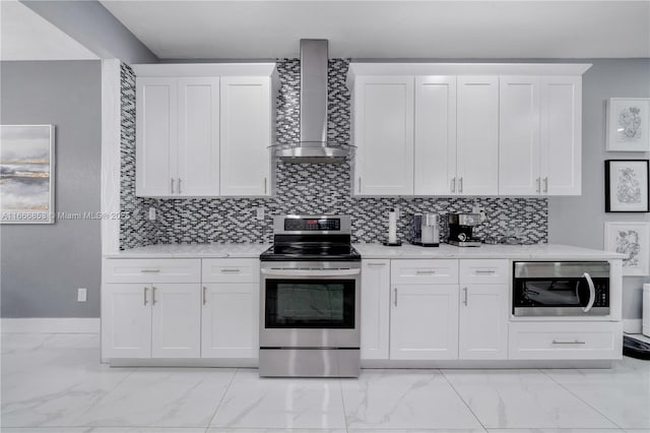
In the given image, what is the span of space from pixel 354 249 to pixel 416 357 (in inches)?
37.0

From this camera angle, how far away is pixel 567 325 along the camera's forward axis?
2797mm

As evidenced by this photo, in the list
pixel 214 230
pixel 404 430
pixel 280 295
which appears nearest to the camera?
pixel 404 430

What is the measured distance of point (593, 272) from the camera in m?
2.80

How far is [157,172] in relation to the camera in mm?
3172

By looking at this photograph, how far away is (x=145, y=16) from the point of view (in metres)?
2.84

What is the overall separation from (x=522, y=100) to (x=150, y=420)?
359cm

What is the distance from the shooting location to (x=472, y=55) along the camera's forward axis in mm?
3502

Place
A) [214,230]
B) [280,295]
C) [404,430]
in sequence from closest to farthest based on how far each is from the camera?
[404,430], [280,295], [214,230]

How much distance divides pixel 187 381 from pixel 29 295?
2189mm

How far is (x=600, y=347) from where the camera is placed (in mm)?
2795

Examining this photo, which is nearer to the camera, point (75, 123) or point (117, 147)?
point (117, 147)

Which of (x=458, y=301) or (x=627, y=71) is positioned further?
(x=627, y=71)

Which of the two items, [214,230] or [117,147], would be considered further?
[214,230]

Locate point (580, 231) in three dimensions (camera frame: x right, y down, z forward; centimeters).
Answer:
(248, 14, 360)

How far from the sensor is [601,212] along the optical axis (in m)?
3.61

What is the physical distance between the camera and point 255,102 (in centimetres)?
316

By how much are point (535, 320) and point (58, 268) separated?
14.1 ft

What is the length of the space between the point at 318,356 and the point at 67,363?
6.51ft

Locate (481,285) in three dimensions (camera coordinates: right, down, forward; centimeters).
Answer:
(119, 52, 280)

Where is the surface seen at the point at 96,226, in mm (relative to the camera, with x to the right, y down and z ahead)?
(-2250, 95, 3658)

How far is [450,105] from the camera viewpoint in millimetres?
3158

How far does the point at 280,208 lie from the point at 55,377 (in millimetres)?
2141
